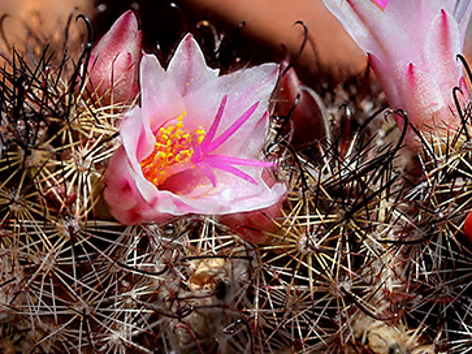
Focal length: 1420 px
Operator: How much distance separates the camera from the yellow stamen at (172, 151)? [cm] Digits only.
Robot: 16.9
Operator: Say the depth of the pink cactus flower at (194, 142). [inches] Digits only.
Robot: 6.7
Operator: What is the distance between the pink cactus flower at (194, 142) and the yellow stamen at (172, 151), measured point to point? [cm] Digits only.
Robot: 0.3
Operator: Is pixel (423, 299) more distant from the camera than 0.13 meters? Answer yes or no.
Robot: Yes.
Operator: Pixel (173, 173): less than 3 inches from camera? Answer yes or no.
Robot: No.
